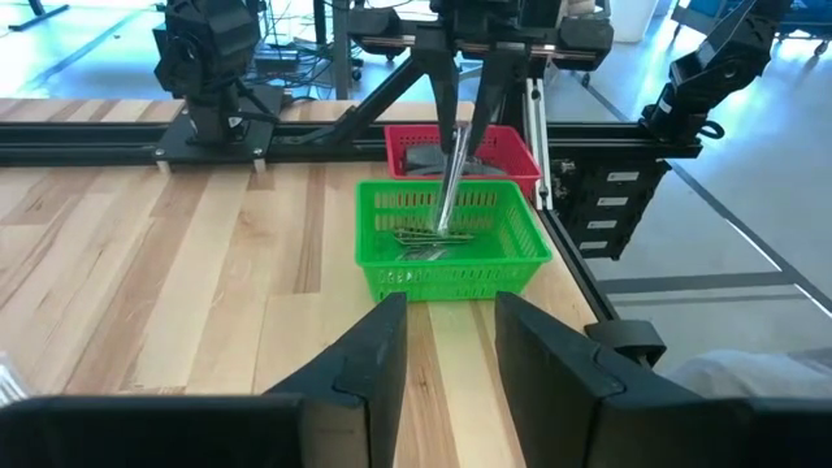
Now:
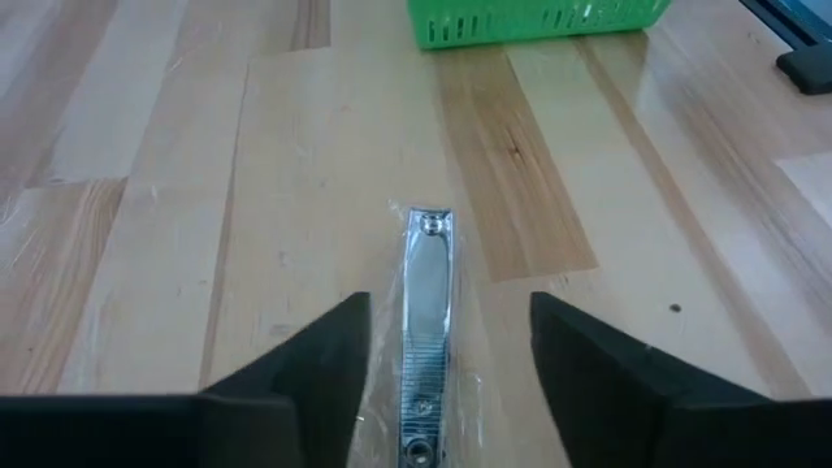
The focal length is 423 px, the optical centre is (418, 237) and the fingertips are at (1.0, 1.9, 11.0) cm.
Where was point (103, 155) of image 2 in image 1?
[170, 365]
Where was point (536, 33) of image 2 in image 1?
[445, 297]
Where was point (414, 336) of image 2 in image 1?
out of view
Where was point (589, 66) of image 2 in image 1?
[476, 322]
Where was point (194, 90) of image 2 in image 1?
[230, 319]
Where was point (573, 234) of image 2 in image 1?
[449, 447]
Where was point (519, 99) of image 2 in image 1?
[431, 345]
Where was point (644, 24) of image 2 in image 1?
[513, 291]
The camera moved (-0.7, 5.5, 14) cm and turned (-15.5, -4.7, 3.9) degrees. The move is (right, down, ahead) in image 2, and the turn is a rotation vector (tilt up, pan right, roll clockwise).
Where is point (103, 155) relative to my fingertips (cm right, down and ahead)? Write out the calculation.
Match in image 1: (170, 365)
Lens distortion: small
With the camera's turn undone = (170, 365) rotated by (15.5, 4.7, -3.9) degrees = (229, 258)
Shift in x = 229 − 103 = 126 px
Pixels from centre = 229 − 418 = -189 px
Depth = (focal length × move right − pixels from centre × move ahead) ÷ shift = (423 × (-0.7) − (-189) × 14) ÷ 126 = (-296.1 − (-2646)) ÷ 126 = 2349.9 ÷ 126 = 18.7 cm
Right of the camera ≈ -14.2 cm
Down from the camera ≈ -3.7 cm
From the fingertips = (right, down, depth) − fingertips = (-14.2, -3.7, 18.7) − (1.0, 1.9, 11.0) = (-15.2, -5.6, 7.7) cm
Is that point where the fingertips would close? no
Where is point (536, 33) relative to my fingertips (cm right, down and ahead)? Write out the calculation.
Match in image 1: (445, 297)
Lens distortion: small
With the camera's turn undone = (445, 297) rotated by (15.5, 4.7, -3.9) degrees = (480, 179)
Shift in y = 179 − 33 = 146 px
Pixels from centre = 179 − 237 = -58 px
Depth = (focal length × move down − pixels from centre × move ahead) ÷ shift = (423 × 5.5 − (-58) × 14) ÷ 146 = (2326.5 − (-812)) ÷ 146 = 3138.5 ÷ 146 = 21.5 cm
Right of the camera = (x − centre x) × depth ÷ focal length = (536 − 418) × 21.5 ÷ 423 = 6.0 cm
Down from the camera = (y − centre y) × depth ÷ focal length = (33 − 237) × 21.5 ÷ 423 = -10.4 cm
From the fingertips = (right, down, depth) − fingertips = (6.0, -10.4, 21.5) − (1.0, 1.9, 11.0) = (5.0, -12.3, 10.5) cm
Is that point where the fingertips would close? no
